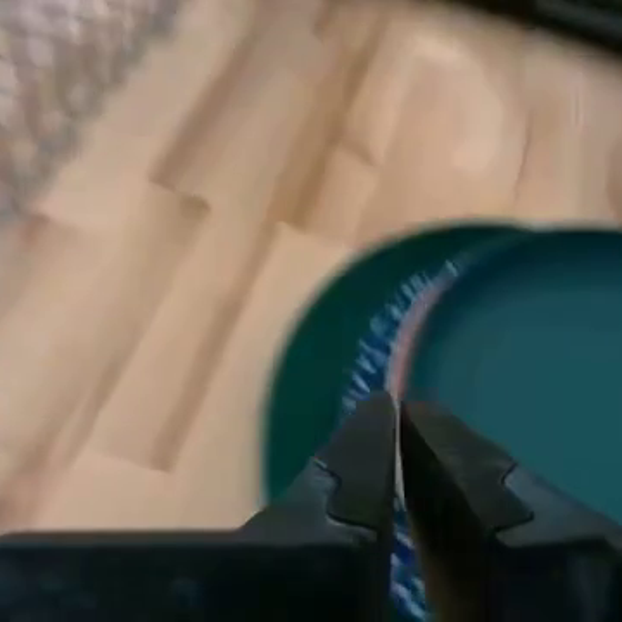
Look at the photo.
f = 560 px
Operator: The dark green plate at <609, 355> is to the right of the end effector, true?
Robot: Yes.
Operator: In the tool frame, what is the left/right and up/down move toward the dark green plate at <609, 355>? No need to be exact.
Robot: 11 centimetres to the right; 5 centimetres down.
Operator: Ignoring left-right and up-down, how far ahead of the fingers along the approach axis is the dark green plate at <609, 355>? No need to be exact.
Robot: Approx. 14 centimetres.
